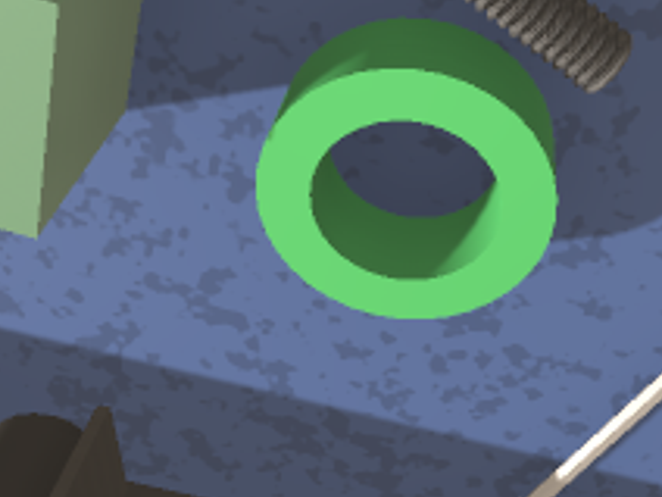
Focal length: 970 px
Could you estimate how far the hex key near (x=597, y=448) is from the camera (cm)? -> 20.9 centimetres, roughly.
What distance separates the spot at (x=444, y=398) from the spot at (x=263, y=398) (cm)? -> Just about 4.0 centimetres.
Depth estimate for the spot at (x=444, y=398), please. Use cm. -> Looks like 21.2 centimetres.
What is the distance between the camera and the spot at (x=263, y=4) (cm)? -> Depth: 16.3 centimetres.
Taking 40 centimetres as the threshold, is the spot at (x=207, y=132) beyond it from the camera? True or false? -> false
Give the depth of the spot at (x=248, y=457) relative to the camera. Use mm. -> Its depth is about 234 millimetres.
